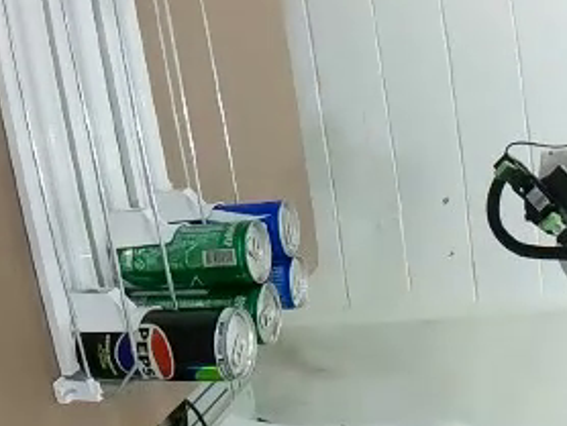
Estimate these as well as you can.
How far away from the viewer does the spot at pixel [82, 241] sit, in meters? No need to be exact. 0.59
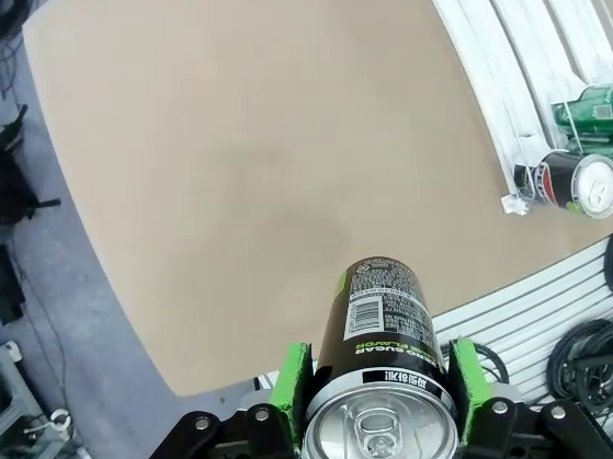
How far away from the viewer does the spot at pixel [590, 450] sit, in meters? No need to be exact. 0.07
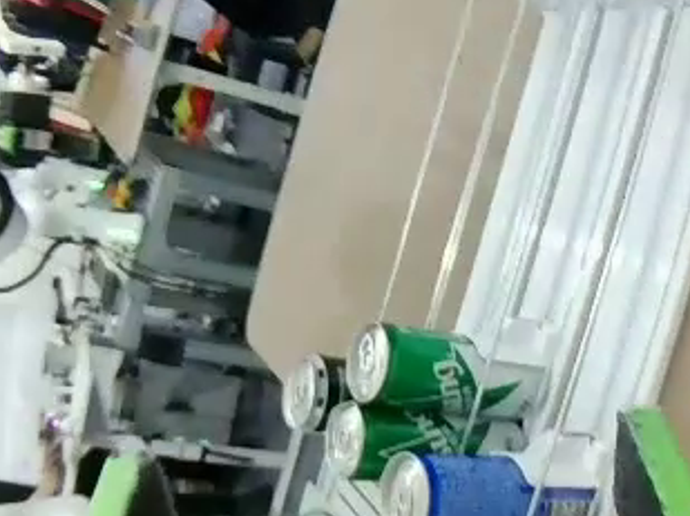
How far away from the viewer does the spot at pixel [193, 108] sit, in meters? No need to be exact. 4.26
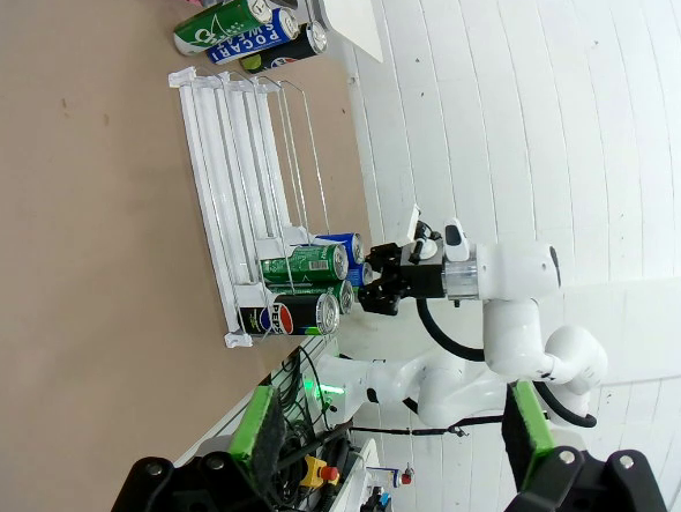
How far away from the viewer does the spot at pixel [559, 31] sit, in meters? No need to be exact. 1.55
